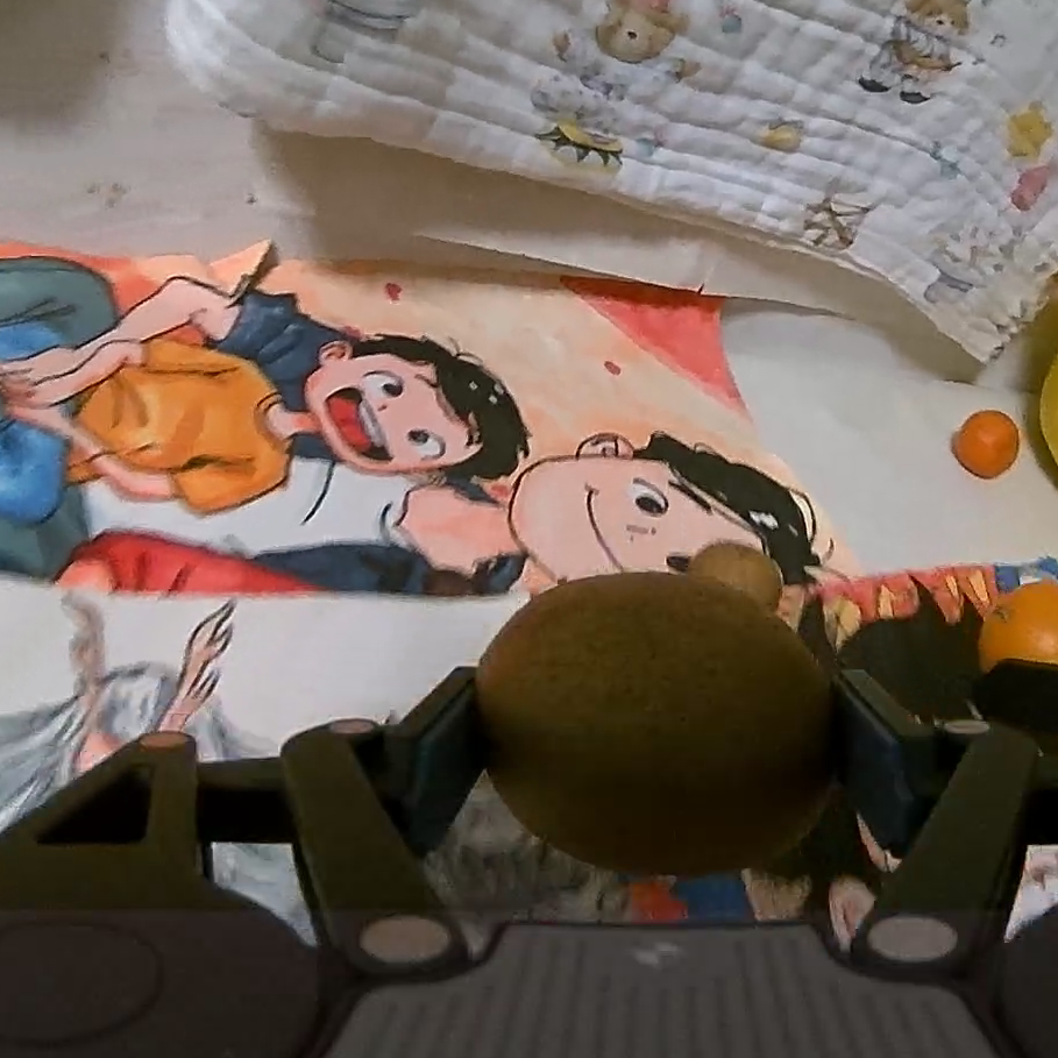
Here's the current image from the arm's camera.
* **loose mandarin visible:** yes
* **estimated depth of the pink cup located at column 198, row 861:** not in view
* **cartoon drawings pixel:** column 208, row 417
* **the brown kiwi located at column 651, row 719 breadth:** 5.8 centimetres
